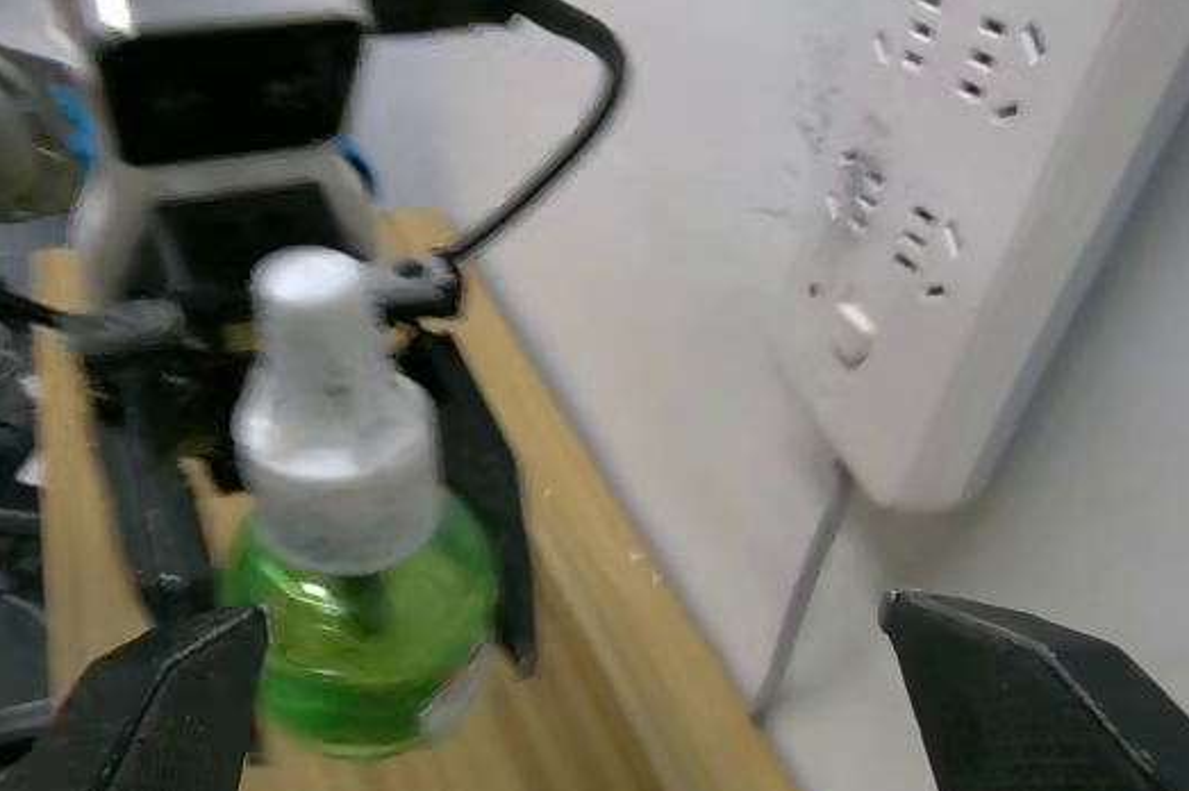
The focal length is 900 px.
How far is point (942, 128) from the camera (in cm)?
21.4
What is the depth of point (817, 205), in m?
0.263
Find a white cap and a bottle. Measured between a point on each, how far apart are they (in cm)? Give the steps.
White cap: pixel (335, 433), depth ≈ 12.5 cm
Bottle: pixel (360, 555), depth ≈ 14.0 cm
Gap across the image ≈ 1.8 cm
Depth gap = 14.0 − 12.5 = 1.5 cm
Total distance = √(gap across the image² + depth gap²) = √(1.8² + 1.5²) = 2.3 cm
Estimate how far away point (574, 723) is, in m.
0.391
